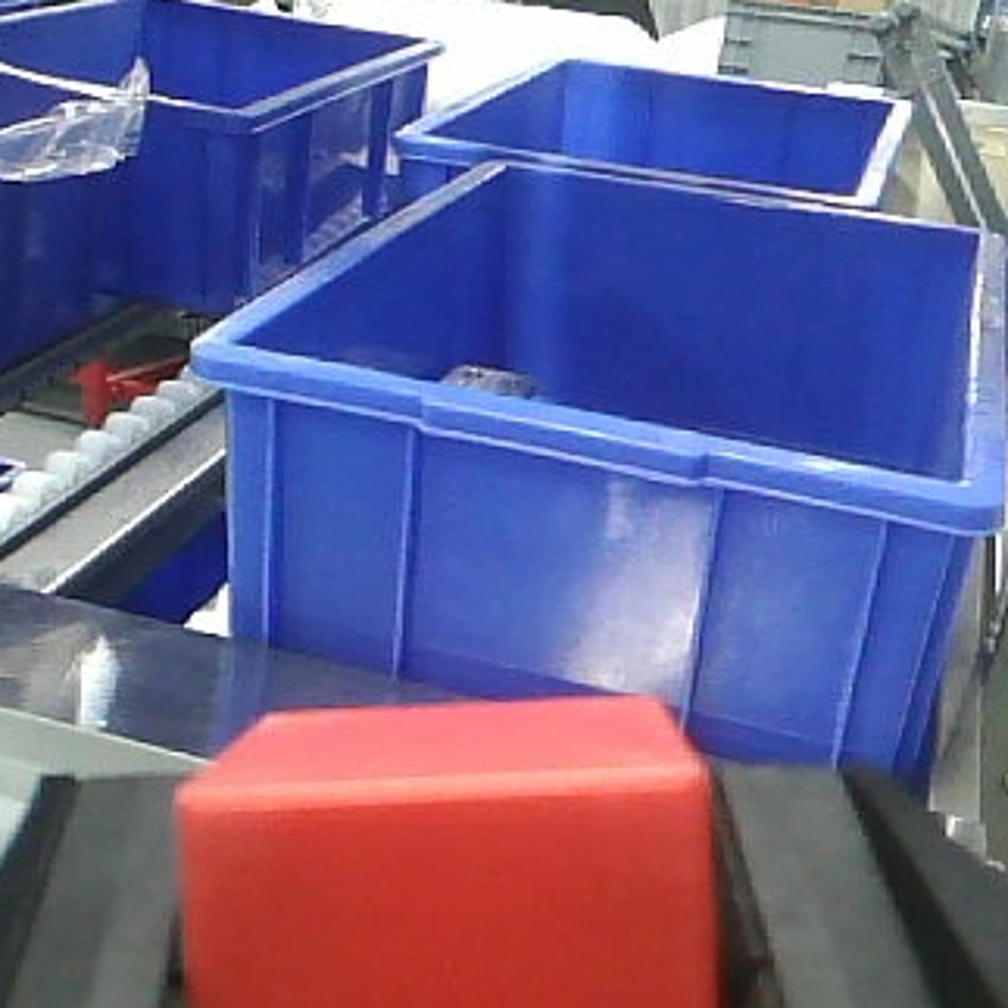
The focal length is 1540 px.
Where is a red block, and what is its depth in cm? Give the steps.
Pixel: (450, 919)
Opposite edges: (193, 1002), (726, 973)
Size in pixels = √((726 − 193)² + (1002 − 973)²) = 534 px
Physical size ≈ 3.1 cm
Depth = focal length × physical size / size in pixels = 1540 × 3.1 / 534 = 8.9 cm
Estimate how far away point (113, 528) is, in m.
0.872
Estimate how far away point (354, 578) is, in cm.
73.8
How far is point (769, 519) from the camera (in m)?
0.661
